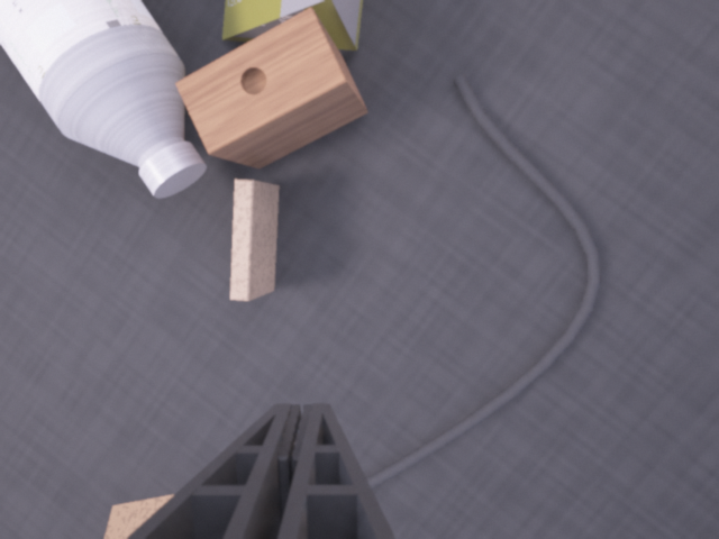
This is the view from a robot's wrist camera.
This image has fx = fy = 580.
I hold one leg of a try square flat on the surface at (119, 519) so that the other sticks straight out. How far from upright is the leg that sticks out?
50°
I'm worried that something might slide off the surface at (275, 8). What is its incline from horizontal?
44°
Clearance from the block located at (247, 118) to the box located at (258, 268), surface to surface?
0.009 m
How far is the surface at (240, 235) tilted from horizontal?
0°
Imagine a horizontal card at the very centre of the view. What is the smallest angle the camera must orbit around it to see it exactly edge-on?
80°
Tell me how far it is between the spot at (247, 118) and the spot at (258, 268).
0.080 m
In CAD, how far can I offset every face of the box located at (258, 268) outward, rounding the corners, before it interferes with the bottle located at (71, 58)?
0.021 m
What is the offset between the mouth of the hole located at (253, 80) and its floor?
0.006 m
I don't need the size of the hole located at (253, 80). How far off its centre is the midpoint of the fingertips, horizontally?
0.117 m
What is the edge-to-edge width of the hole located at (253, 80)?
0.011 m
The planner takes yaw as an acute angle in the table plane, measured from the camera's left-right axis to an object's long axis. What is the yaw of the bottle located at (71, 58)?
55°
